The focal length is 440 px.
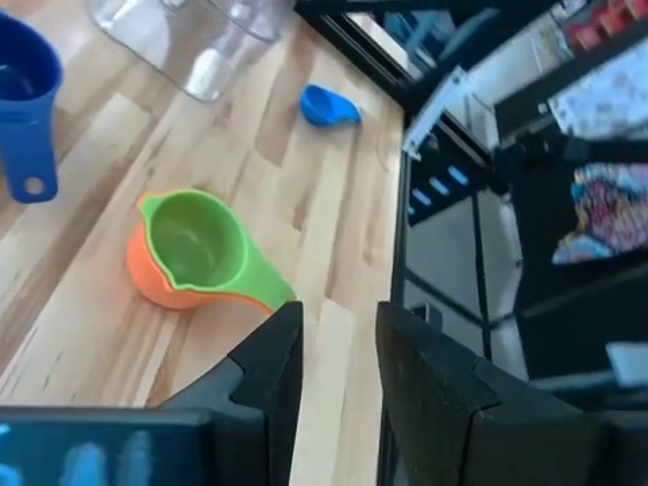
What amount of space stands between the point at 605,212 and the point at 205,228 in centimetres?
266.2

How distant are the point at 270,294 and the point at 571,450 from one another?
1.030ft

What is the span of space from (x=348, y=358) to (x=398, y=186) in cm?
29.5

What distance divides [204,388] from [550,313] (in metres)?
2.608

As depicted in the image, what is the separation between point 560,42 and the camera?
3.642 m

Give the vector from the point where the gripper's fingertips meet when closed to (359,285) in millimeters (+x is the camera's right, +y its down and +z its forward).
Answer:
(35, 28, 389)

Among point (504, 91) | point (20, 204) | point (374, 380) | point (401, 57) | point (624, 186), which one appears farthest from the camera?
point (504, 91)

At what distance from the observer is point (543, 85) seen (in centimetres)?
341.0

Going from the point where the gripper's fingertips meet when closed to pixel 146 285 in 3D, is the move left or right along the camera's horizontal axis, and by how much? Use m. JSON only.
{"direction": "left", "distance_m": 0.137}

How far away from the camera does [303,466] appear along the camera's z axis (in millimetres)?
361

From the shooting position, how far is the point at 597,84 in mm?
3100

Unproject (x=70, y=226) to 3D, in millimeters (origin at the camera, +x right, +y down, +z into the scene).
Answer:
(-188, -12, 315)

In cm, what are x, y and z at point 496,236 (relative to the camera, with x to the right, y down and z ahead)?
(112.0, -3.9, 290.4)

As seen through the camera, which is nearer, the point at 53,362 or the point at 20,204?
the point at 53,362

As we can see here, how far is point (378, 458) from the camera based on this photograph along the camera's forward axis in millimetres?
416

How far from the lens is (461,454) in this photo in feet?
0.208

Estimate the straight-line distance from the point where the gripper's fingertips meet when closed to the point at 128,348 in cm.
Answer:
25.2

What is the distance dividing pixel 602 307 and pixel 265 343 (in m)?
2.468

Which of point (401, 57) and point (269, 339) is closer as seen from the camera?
point (269, 339)

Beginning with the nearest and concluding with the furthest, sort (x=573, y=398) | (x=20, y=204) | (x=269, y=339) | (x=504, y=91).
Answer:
(x=269, y=339)
(x=20, y=204)
(x=573, y=398)
(x=504, y=91)

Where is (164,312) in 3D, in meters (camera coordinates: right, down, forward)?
(-0.126, 0.054, 0.336)

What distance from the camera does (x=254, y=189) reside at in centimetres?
45.3

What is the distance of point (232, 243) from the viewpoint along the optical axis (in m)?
0.348

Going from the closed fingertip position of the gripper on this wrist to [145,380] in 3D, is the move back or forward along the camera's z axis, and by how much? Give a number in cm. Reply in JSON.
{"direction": "forward", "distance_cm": 19.6}

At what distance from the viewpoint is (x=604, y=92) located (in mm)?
3023

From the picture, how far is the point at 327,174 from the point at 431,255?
1820 mm

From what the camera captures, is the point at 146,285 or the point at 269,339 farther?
the point at 146,285
